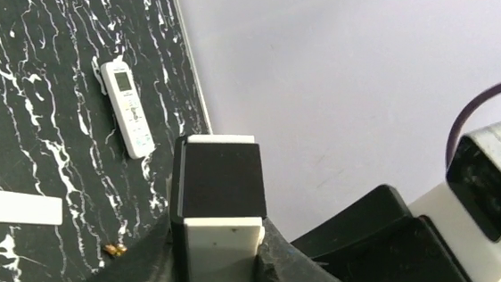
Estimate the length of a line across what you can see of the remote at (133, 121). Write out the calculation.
Actual span ≈ 13.1 cm
Edge pixels: (109, 63), (147, 154)
Span in the image = √((147 - 109)² + (154 - 63)²) = 99 px
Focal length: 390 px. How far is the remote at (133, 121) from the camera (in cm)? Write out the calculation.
Depth = focal length · actual span / span in the image = 390 · 13.1 / 99 = 51.6 cm
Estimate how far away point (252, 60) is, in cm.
79.7
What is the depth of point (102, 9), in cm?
54.4
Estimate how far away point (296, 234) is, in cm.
83.8
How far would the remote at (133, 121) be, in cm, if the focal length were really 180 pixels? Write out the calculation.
Depth = focal length · actual span / span in the image = 180 · 13.1 / 99 = 23.8 cm
